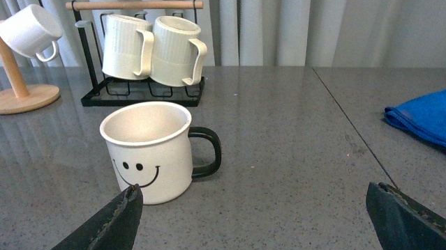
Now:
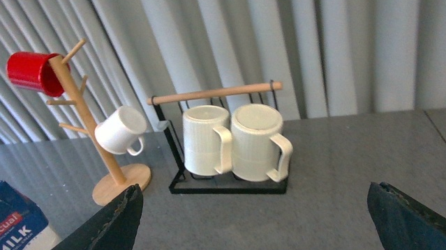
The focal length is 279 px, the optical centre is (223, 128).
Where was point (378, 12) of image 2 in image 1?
out of view
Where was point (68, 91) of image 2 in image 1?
out of view
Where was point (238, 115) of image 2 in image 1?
[161, 18]
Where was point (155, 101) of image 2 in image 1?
[75, 5]
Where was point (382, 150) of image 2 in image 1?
[279, 85]
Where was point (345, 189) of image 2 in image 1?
[247, 104]
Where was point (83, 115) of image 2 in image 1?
out of view
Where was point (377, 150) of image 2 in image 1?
[274, 85]
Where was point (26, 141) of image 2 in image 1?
out of view
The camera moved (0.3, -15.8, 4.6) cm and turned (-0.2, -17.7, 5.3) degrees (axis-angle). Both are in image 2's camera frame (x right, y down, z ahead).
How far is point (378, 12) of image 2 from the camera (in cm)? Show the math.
Match in image 1: out of view, so can't triangulate
Depth by eye ≈ 53.4 cm
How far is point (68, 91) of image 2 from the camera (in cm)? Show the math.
Match in image 1: out of view, so can't triangulate
Depth by eye ≈ 49.8 cm
